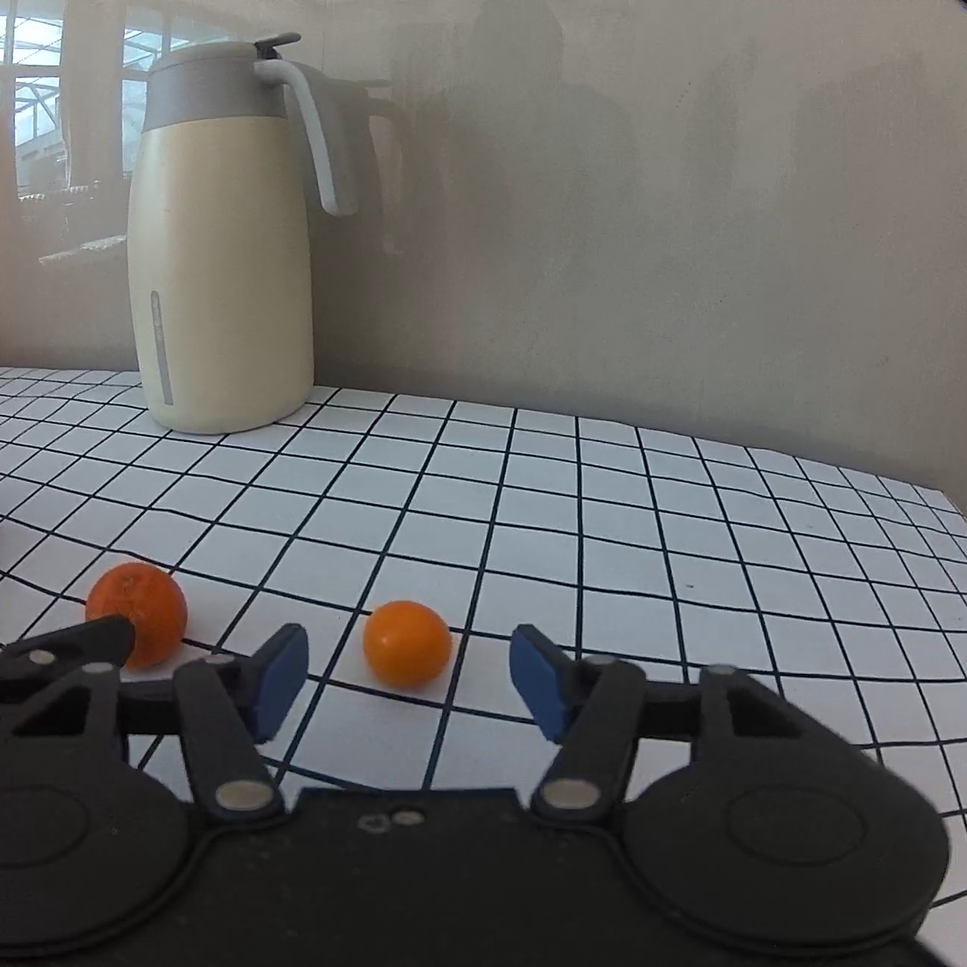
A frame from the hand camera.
**Question:** If an object at the centre and the large orange seen at 145,602 were listed from left to right, would the large orange seen at 145,602 be listed after or before the centre object? Format: JSON
**Answer:** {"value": "before"}

**Question:** Relative to the large orange seen at 145,602, is the camera's pointing error a rightward one? Format: JSON
**Answer:** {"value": "yes"}

